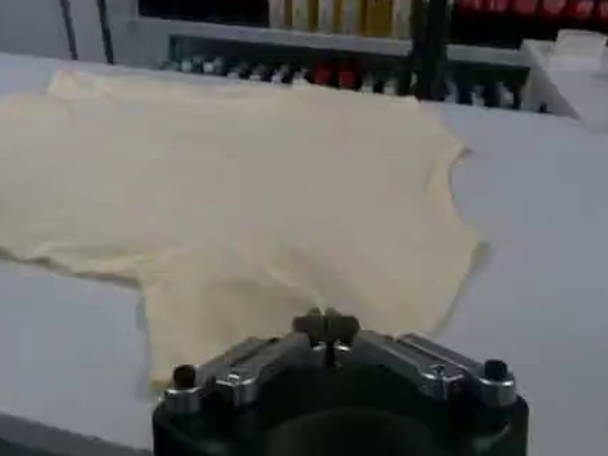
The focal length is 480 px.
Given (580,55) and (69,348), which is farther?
(580,55)

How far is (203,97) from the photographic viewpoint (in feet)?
2.187

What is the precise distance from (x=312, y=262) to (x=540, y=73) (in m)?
0.807

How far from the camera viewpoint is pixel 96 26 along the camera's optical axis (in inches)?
84.07

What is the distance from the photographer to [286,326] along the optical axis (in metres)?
0.301

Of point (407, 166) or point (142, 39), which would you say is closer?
point (407, 166)

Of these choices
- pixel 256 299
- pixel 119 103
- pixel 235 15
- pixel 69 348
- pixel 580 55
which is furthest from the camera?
pixel 235 15

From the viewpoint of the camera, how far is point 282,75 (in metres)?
1.525

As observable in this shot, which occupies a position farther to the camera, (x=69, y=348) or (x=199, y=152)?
(x=199, y=152)

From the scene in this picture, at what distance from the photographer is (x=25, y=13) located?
7.156ft

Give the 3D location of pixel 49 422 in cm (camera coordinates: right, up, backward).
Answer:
(-12.8, -9.8, -24.0)

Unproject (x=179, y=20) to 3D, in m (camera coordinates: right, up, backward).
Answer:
(-0.376, 0.627, -1.431)

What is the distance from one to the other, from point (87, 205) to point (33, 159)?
121 mm

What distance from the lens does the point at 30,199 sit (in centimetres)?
41.8

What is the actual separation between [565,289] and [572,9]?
120.1 cm

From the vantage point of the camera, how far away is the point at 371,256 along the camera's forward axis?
36.8 centimetres

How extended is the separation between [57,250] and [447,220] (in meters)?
0.319

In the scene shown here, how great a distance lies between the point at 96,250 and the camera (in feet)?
1.186

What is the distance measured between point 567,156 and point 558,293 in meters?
0.279

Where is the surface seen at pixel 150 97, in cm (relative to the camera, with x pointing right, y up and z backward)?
(-21.2, 18.0, -65.9)

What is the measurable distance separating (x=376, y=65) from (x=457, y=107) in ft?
3.144

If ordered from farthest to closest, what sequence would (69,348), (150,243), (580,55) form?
(580,55) > (150,243) > (69,348)

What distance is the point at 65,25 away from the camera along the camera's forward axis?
2.167m
